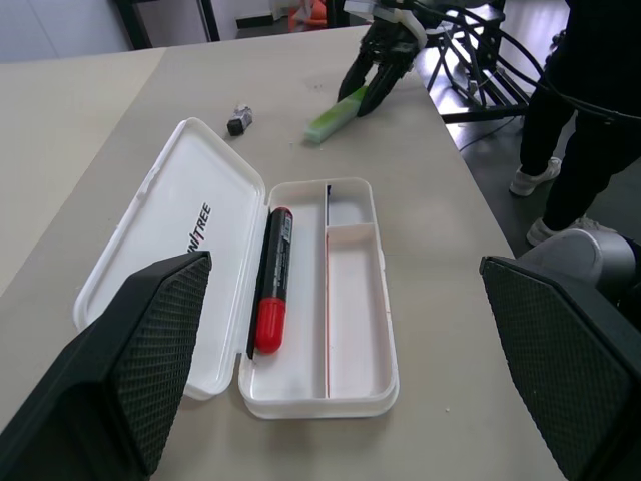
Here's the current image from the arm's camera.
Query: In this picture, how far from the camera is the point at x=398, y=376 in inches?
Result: 7.8 in
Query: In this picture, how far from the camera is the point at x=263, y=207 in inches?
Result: 11.9 in
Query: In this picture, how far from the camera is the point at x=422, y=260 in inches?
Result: 10.2 in
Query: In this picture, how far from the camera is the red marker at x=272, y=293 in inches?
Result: 9.4 in
